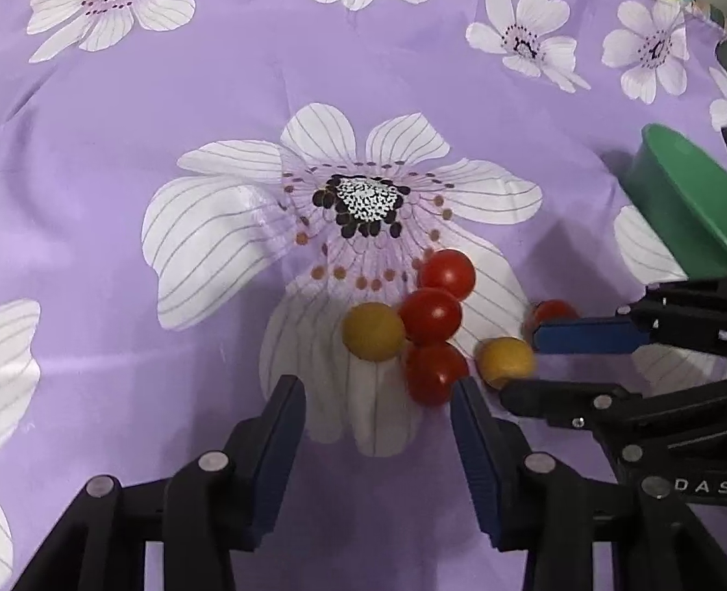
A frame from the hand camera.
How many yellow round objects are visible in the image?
There are two yellow round objects visible.
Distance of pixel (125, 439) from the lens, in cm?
about 13.1 centimeters
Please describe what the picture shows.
The picture shows small red and yellow round objects resembling cherry tomatoes on a purple cloth with a white floral pattern, with black robotic grippers nearby and part of a green container at the right edge.
